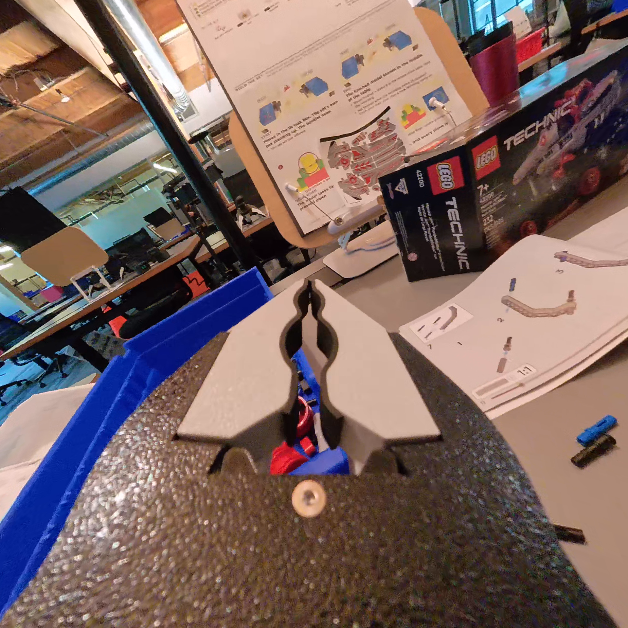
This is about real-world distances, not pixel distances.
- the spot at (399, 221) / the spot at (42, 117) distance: 6786 mm
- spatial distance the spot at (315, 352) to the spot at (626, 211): 364 mm
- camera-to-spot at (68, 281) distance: 1519 mm
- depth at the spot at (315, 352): 341 mm
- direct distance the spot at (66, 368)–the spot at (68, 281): 3195 mm
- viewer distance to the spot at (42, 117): 4352 mm
